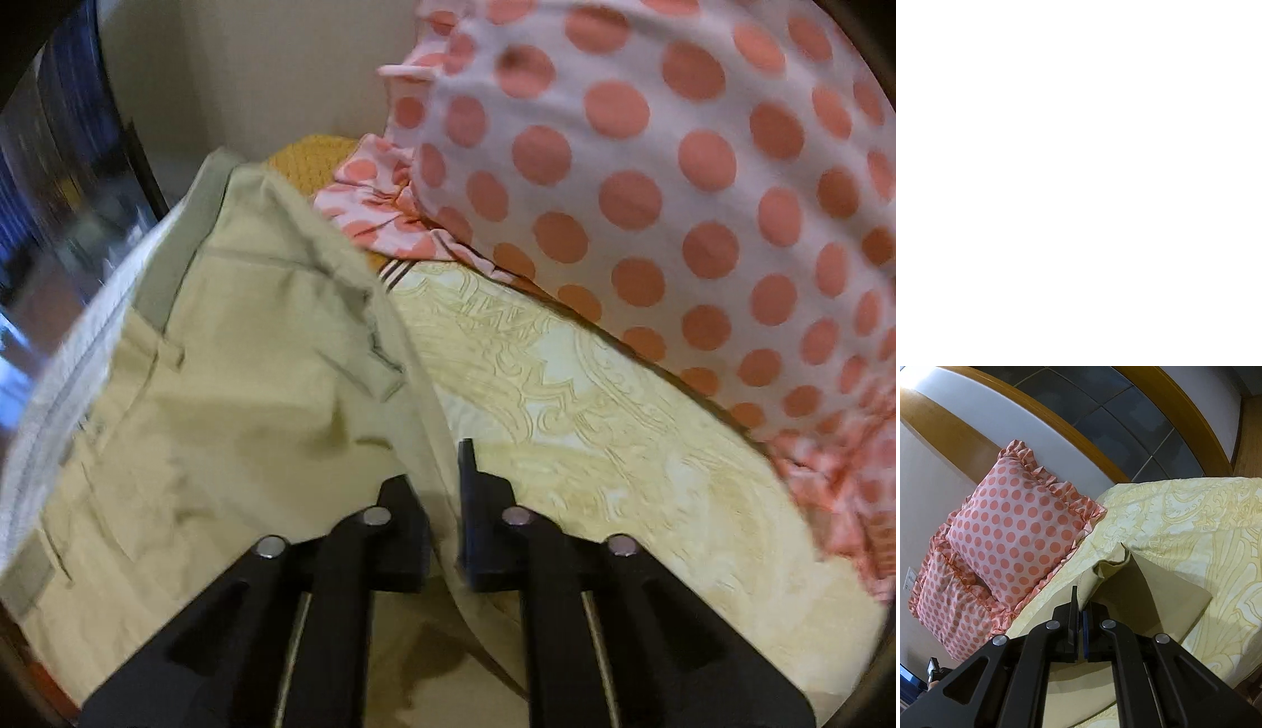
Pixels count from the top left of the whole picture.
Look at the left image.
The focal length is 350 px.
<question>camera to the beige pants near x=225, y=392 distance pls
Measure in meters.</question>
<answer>0.132</answer>
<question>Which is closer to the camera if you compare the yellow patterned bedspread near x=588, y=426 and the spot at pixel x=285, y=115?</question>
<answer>yellow patterned bedspread near x=588, y=426</answer>
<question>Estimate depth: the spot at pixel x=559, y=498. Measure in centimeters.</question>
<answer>13.0</answer>
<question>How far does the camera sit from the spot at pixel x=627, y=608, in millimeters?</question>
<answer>48</answer>
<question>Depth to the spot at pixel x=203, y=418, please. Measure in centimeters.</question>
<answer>12.6</answer>
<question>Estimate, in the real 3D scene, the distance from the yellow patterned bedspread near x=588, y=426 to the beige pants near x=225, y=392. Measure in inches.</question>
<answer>6.5</answer>
